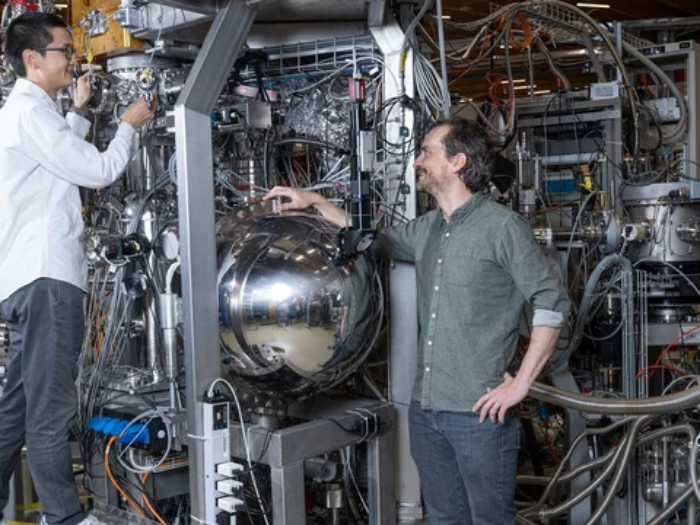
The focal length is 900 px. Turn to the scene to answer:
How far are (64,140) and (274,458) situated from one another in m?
1.01

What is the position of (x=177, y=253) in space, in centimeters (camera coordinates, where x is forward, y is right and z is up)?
(261, -50, 3)

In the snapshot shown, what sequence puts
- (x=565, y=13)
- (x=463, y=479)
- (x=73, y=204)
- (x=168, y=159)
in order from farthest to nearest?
1. (x=565, y=13)
2. (x=168, y=159)
3. (x=73, y=204)
4. (x=463, y=479)

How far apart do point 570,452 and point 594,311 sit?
530 mm

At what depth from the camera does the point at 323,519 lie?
3.12 m

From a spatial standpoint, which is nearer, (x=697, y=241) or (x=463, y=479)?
(x=463, y=479)

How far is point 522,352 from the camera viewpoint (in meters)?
3.33

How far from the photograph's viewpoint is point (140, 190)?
2961 millimetres

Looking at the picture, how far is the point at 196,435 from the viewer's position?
7.52ft

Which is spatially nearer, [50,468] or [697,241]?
[50,468]

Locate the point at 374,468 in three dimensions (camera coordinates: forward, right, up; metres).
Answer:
(2.57, 0.07, -0.59)

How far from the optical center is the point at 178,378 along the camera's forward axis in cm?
280

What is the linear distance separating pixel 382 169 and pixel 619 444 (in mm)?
1299

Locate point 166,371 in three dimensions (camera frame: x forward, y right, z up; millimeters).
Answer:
(2638, -537, -319)

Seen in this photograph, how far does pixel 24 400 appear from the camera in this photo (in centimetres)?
254

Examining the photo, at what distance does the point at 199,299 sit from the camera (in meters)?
2.27

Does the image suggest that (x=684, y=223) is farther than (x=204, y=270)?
Yes

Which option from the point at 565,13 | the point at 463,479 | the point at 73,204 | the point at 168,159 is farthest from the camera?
the point at 565,13

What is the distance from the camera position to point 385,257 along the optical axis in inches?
100

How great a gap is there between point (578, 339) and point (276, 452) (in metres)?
1.41

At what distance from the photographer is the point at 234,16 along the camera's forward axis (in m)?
2.45

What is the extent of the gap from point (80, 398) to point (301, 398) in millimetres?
778

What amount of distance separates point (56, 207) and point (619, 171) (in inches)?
93.0
